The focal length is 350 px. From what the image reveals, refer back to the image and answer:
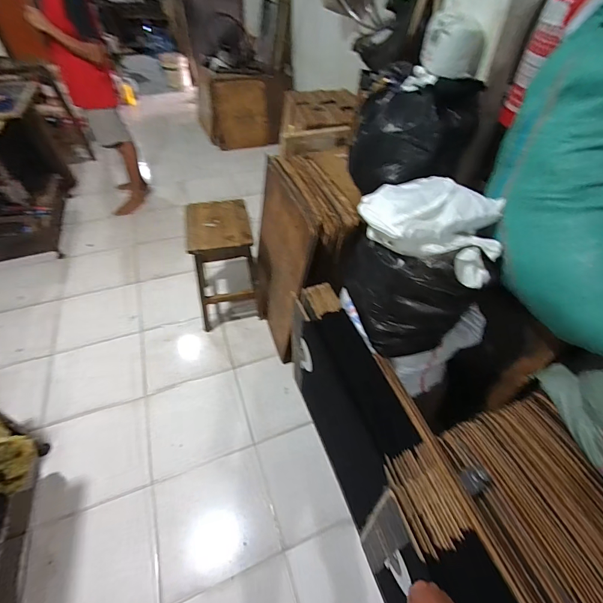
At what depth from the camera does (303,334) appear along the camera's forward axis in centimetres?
132.7

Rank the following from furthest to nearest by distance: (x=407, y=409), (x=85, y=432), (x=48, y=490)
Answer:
(x=85, y=432) > (x=48, y=490) > (x=407, y=409)

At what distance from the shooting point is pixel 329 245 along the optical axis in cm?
133.7

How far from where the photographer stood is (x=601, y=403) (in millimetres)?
773

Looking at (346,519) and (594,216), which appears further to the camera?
(346,519)

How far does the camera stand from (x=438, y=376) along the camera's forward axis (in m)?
1.22

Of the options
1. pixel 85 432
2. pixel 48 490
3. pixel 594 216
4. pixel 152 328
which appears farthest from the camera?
pixel 152 328

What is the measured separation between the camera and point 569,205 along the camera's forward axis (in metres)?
0.76

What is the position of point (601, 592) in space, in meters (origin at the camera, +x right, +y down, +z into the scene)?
(0.643, 0.619, 0.696)

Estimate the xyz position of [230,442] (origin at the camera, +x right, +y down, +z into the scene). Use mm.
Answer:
(-292, 604, 1550)

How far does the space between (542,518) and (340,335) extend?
2.149ft

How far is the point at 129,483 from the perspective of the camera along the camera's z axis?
1.46m

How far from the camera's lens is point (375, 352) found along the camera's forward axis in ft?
3.58

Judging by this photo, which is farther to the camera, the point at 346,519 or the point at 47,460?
the point at 47,460

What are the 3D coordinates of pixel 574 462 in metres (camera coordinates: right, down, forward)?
(0.724, 0.422, 0.862)

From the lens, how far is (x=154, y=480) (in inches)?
57.70

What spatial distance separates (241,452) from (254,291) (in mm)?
768

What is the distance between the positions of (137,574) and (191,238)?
1248 mm

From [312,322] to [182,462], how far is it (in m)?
0.84

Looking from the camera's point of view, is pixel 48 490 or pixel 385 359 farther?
pixel 48 490

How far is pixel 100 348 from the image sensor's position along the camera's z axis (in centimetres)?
193.6

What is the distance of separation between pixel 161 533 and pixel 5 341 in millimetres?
1386

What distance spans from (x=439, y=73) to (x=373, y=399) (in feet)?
3.81
